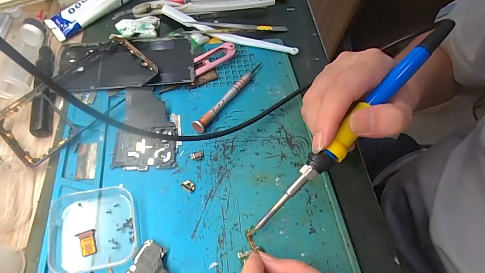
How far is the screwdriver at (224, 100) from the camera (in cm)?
27.8
